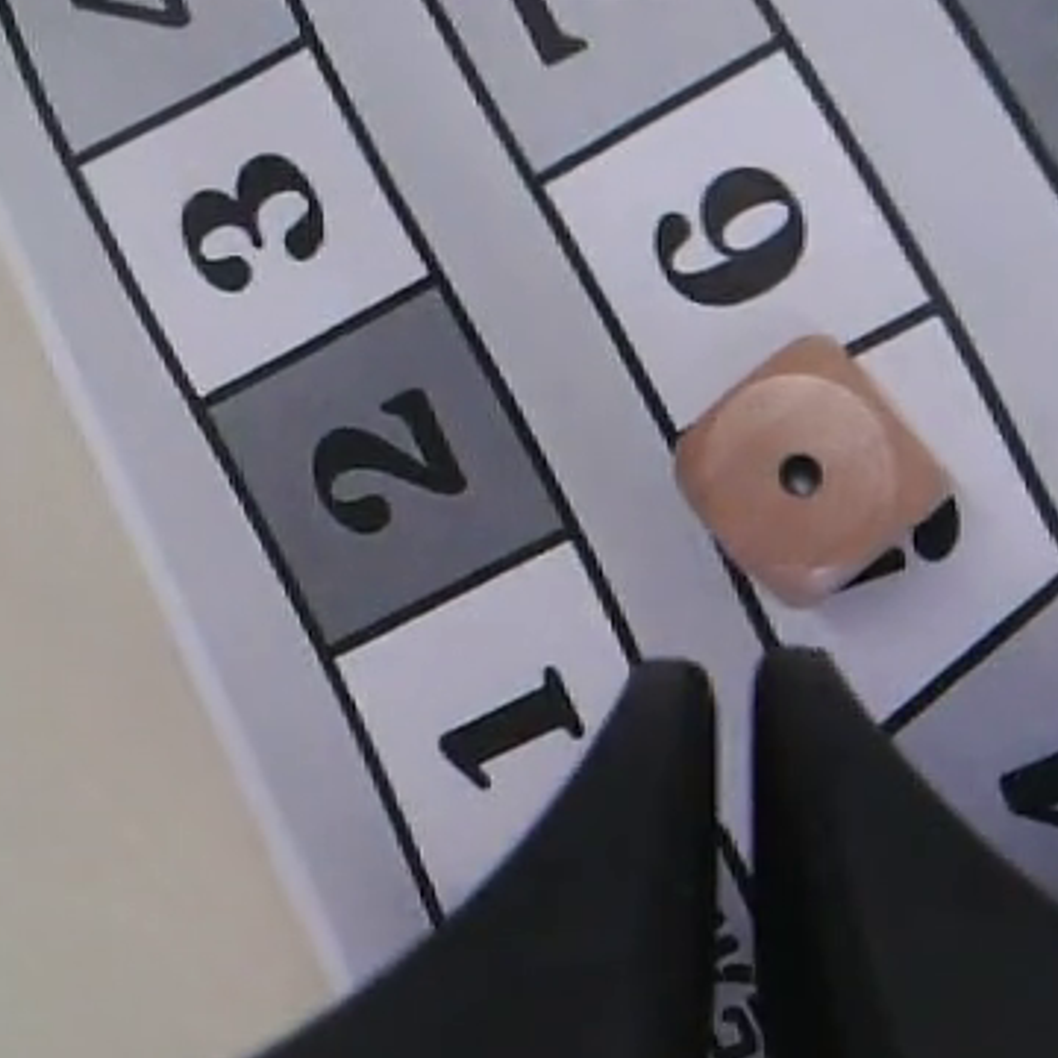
The die at x=803, y=468 measures three centimetres across.
